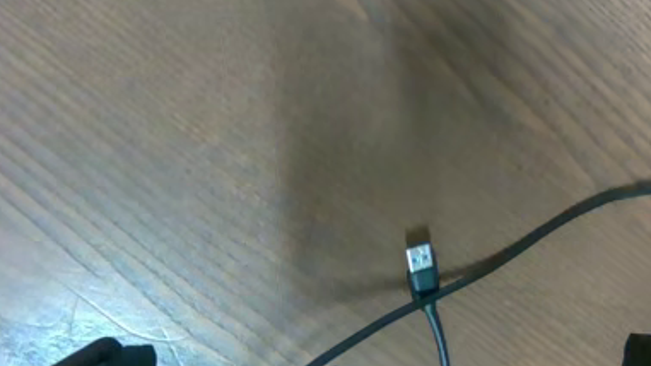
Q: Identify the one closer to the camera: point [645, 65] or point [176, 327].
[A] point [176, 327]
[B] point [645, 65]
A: A
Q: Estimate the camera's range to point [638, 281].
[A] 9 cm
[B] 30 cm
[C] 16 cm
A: B
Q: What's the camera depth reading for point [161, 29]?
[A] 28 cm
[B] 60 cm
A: A
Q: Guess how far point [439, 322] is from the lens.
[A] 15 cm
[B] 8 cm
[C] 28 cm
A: C
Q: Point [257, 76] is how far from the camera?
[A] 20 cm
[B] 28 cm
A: B
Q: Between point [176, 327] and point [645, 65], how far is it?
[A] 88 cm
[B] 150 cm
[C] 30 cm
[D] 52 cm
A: C
